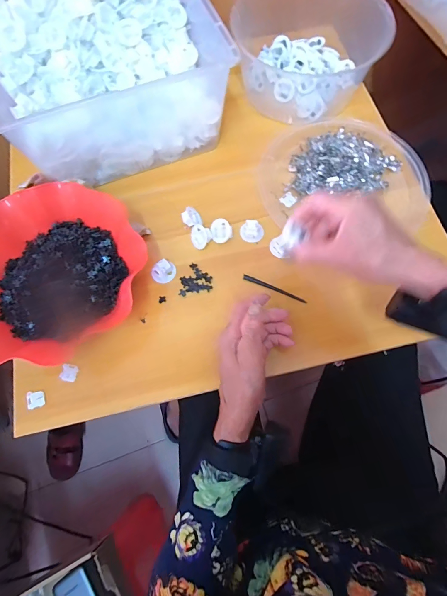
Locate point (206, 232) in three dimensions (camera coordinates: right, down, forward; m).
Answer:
(-0.023, -0.089, 0.429)

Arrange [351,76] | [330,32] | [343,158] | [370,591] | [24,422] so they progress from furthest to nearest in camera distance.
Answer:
[330,32], [351,76], [343,158], [24,422], [370,591]

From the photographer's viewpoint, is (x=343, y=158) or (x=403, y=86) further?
(x=403, y=86)

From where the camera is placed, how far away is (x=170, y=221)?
0.455m

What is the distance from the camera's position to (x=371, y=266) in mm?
281

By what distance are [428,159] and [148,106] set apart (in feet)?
2.542

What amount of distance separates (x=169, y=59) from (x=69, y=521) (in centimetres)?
89.5

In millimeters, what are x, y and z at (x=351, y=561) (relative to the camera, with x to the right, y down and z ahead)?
(120, 248, 303)

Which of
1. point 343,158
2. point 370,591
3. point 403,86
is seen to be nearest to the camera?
point 370,591

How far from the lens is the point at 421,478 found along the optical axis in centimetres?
40.4

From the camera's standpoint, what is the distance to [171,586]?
0.285 metres

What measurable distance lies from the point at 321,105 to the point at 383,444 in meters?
0.501

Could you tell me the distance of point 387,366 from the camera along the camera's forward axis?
456 millimetres

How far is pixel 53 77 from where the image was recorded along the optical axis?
0.424 m

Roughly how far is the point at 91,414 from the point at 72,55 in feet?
1.563

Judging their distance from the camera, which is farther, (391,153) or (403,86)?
(403,86)

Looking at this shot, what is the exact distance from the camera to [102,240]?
41.8cm

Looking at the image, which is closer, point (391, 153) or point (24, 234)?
point (24, 234)

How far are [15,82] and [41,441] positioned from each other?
0.688m

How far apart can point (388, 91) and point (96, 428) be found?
1.125 metres

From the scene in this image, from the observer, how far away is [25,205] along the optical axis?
1.291 ft

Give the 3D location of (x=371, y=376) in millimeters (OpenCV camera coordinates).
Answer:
(211, 111, 457)

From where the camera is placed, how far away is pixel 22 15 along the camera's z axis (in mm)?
398
